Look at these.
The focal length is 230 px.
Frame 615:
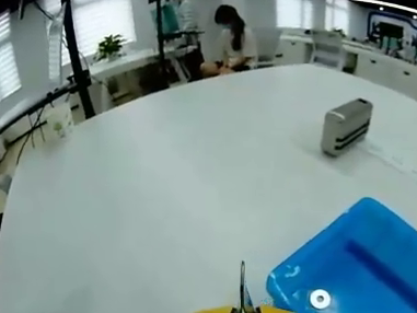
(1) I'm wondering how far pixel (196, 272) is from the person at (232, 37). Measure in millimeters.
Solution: 2083mm
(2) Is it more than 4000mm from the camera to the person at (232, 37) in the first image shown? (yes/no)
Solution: No
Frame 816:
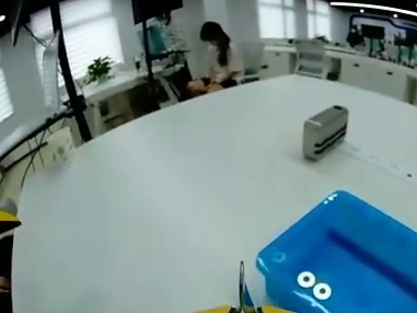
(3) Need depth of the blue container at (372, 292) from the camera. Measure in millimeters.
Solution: 139mm
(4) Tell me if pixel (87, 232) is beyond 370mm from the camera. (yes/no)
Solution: No
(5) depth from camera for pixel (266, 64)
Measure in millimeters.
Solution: 3041mm
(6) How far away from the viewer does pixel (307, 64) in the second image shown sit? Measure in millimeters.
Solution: 2493mm
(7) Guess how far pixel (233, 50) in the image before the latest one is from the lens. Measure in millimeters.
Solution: 1970mm
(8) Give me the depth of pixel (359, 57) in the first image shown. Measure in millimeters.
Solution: 1933mm
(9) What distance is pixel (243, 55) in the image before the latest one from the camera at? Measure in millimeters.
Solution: 1944mm
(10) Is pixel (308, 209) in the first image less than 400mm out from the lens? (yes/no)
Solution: Yes
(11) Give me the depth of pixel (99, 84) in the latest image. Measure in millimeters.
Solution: 2279mm
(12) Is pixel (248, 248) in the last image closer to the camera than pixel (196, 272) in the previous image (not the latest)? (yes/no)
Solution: No
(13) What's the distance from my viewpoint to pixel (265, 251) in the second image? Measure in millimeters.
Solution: 156mm
